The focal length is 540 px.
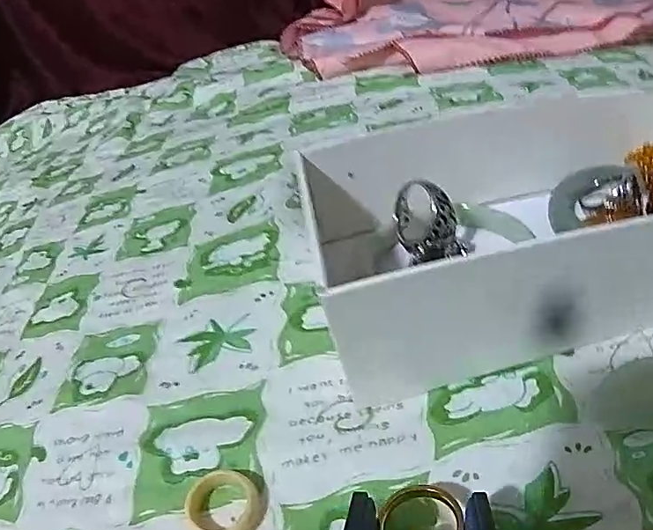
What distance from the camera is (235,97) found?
431 millimetres

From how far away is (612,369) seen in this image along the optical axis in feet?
0.482

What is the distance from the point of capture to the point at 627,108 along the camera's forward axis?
0.681 ft

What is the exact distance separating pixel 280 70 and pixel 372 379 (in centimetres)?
36.8

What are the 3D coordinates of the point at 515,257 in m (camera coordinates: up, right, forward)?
(0.003, 0.048, 0.134)

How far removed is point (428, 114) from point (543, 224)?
0.463 ft

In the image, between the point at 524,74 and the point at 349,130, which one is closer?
the point at 349,130

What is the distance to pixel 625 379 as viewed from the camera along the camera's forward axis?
0.142 metres

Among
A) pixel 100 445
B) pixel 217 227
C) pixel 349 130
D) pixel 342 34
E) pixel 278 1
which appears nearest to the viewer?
pixel 100 445

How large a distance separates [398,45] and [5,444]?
35.8 centimetres

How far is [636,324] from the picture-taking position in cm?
15.4

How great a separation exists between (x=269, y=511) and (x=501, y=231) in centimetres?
13.8

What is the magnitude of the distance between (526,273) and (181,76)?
19.05 inches

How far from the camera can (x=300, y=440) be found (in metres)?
0.153

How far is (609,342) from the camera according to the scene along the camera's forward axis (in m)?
0.156

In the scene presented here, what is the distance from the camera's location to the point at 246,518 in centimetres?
13.4

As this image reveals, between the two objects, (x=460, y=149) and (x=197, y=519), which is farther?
(x=460, y=149)

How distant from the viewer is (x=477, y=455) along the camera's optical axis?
13.5cm

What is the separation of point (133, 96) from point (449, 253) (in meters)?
0.448

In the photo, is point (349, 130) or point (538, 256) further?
point (349, 130)

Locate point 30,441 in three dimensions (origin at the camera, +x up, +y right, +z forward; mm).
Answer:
(-61, -118, 180)

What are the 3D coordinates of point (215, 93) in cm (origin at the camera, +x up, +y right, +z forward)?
(15.2, -10.0, 45.4)

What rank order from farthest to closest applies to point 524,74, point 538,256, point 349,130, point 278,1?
point 278,1, point 524,74, point 349,130, point 538,256
